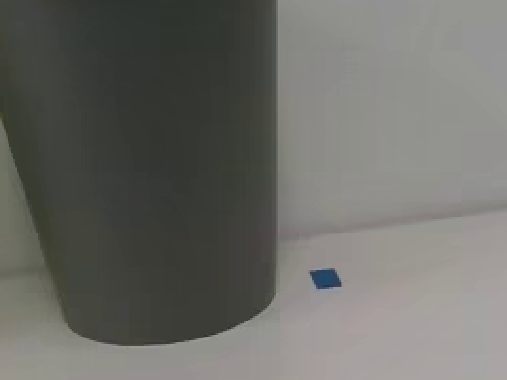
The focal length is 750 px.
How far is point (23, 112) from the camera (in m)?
0.435
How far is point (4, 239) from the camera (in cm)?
63.6
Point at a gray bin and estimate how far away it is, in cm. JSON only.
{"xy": [142, 135], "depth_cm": 41.9}
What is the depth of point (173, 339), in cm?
47.8
